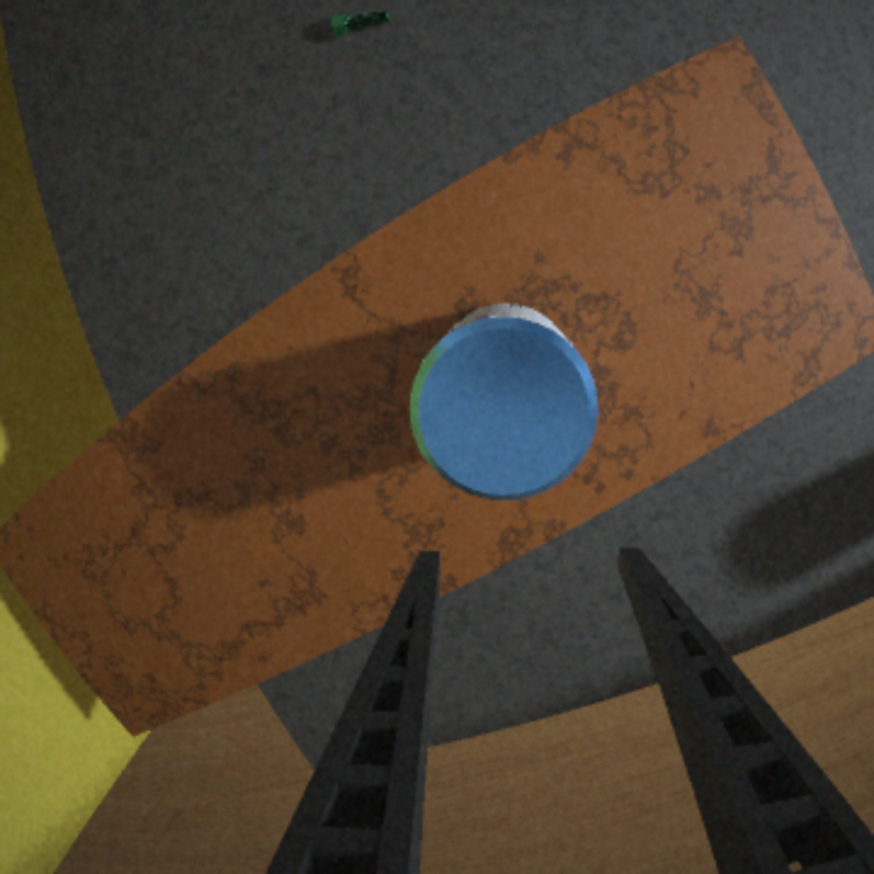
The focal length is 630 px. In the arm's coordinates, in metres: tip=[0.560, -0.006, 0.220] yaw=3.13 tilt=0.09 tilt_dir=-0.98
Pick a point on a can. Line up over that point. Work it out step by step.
Can: pixel (503, 404)
Spot straight below the gripper: (519, 409)
Gap right in the image ≈ -0.006 m
Gap up in the image ≈ 0.002 m
Image right, in the arm's axes = (cos(yaw), sin(yaw)) = (cos(3.13), sin(3.13)) = (-1.000, 0.012)
Image up, in the arm's axes = (-sin(yaw), cos(yaw)) = (-0.012, -1.000)
Move = gap right × image right + gap up × image up = -0.006 × (-1.000, 0.012) + 0.002 × (-0.012, -1.000) = (0.006, -0.002) m
Goal = tip + move = (0.560, -0.006) + (0.006, -0.002) = (0.566, -0.008) m
Length of the move = √(0.006² + (-0.002)²) = 0.006 m
Lined up before moving (within 0.02 m)? 0.006 < 0.02, so yes
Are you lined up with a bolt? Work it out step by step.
Bolt: pixel (355, 20)
Spot straight below the gripper: (519, 409)
Gap right in the image ≈ -0.089 m
Gap up in the image ≈ 0.199 m
Image right, in the arm's axes = (cos(yaw), sin(yaw)) = (cos(3.13), sin(3.13)) = (-1.000, 0.012)
Image up, in the arm's axes = (-sin(yaw), cos(yaw)) = (-0.012, -1.000)
Move = gap right × image right + gap up × image up = -0.089 × (-1.000, 0.012) + 0.199 × (-0.012, -1.000) = (0.087, -0.200) m
Goal = tip + move = (0.560, -0.006) + (0.087, -0.200) = (0.647, -0.206) m
Length of the move = √(0.087² + (-0.200)²) = 0.218 m
Lined up (within 0.02 m)? 0.218 ≥ 0.02, so no
